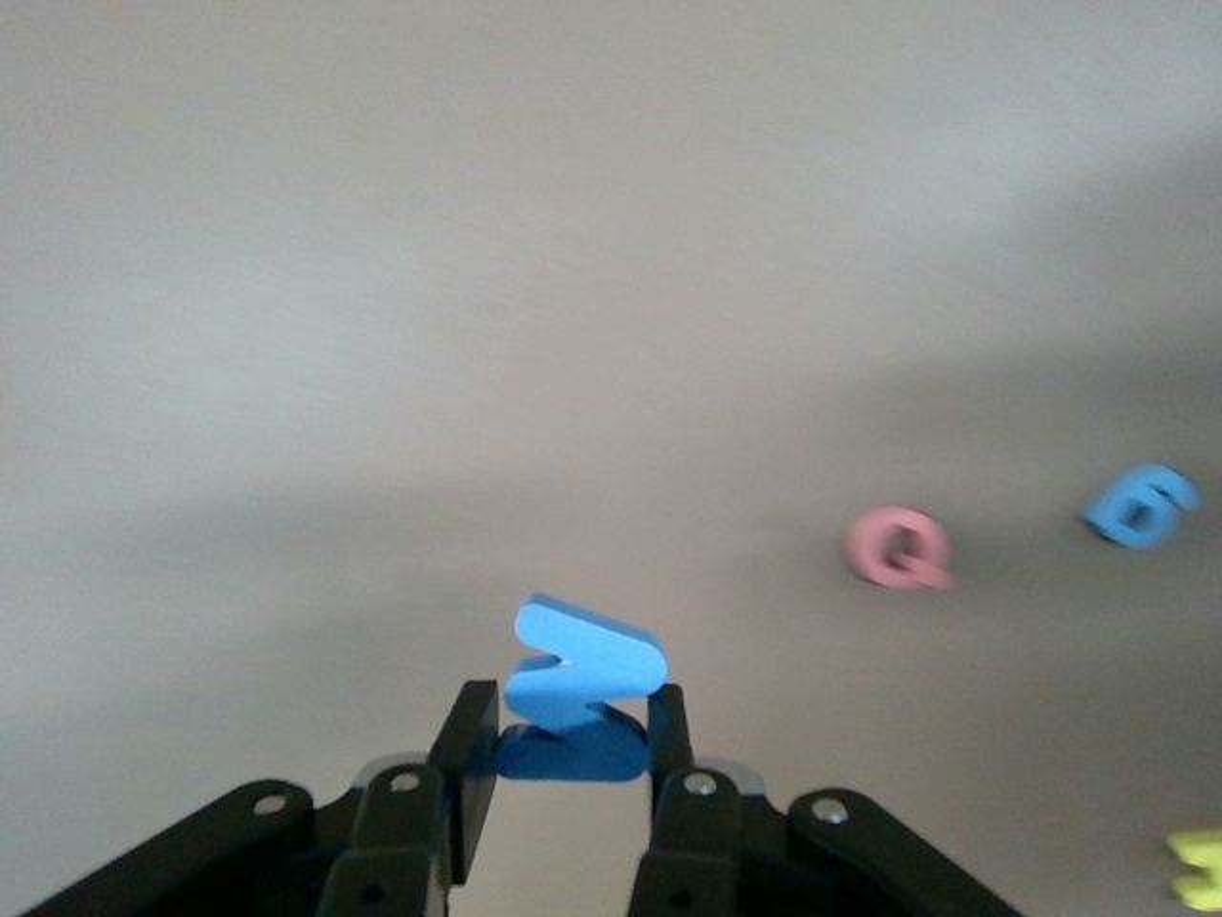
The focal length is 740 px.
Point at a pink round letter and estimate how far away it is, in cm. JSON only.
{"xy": [909, 568], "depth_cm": 29.7}
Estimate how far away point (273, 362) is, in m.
0.311
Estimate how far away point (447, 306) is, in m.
0.300
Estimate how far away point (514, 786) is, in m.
0.330
